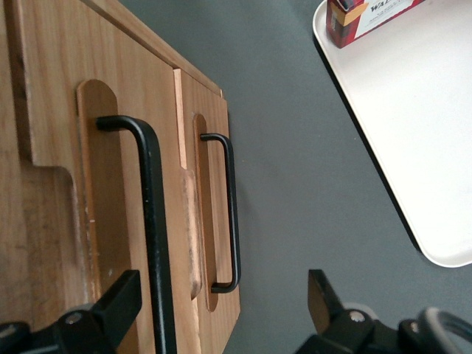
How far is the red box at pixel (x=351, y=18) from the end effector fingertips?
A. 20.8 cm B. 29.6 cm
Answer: B
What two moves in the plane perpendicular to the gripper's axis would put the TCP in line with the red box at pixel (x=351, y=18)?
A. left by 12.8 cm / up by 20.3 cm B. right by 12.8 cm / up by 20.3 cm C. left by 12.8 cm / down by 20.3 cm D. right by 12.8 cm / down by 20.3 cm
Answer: B
